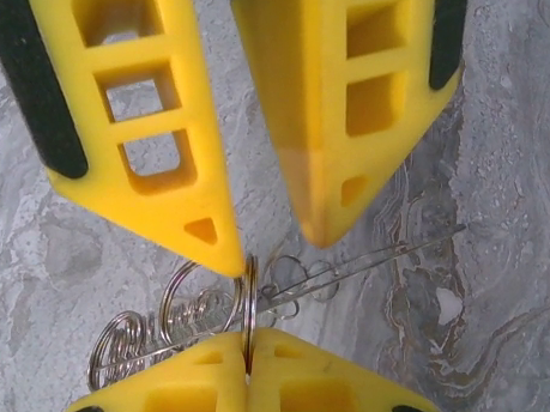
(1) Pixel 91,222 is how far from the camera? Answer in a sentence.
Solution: Seen from the camera, pixel 91,222 lies at a depth of 0.243 m.
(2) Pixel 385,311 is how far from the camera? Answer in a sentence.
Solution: Seen from the camera, pixel 385,311 lies at a depth of 0.279 m.
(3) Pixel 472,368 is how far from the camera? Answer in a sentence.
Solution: Seen from the camera, pixel 472,368 lies at a depth of 0.286 m.
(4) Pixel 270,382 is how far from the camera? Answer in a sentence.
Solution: Seen from the camera, pixel 270,382 lies at a depth of 0.072 m.
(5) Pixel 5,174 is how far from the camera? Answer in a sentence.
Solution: Seen from the camera, pixel 5,174 lies at a depth of 0.236 m.
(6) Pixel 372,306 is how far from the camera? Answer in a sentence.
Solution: Seen from the camera, pixel 372,306 lies at a depth of 0.278 m.
